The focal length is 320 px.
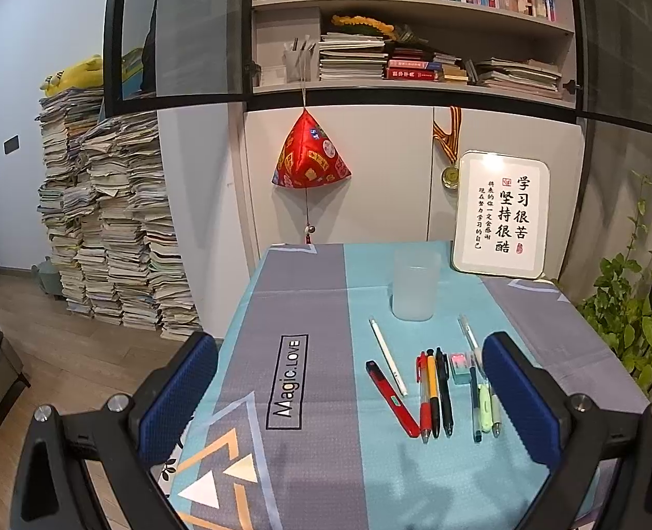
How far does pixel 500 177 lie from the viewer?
1.744ft

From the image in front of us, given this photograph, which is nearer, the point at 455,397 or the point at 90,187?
the point at 455,397

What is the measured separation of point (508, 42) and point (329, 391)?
1221 millimetres

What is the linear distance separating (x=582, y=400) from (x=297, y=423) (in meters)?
0.308

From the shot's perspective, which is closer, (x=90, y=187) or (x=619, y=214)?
(x=619, y=214)

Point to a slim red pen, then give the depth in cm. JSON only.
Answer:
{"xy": [393, 398], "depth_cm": 33.4}

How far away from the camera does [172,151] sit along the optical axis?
779mm

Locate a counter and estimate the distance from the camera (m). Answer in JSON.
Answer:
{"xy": [301, 300], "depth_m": 0.528}

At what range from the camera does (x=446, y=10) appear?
2.150 ft

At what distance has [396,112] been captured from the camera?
2.452ft

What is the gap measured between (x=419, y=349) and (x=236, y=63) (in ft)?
2.604

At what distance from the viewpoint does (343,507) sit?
226mm

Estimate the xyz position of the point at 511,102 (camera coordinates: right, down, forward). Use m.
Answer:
(0.524, -0.462, 0.709)

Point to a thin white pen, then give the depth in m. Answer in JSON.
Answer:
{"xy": [387, 357], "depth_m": 0.397}

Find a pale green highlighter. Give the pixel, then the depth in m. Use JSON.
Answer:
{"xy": [485, 401], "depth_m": 0.303}

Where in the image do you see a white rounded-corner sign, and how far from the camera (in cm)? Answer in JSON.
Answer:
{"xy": [500, 215], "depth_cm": 53.7}

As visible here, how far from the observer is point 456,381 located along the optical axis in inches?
13.61

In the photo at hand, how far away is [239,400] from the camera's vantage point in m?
0.345

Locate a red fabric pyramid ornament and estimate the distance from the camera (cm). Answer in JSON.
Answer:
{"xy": [310, 157], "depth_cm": 69.3}

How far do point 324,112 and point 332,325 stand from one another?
569 millimetres

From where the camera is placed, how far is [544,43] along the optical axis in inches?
28.38

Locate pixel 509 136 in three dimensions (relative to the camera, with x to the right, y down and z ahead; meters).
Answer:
(0.517, -0.362, 0.738)

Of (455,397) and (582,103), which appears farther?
(582,103)
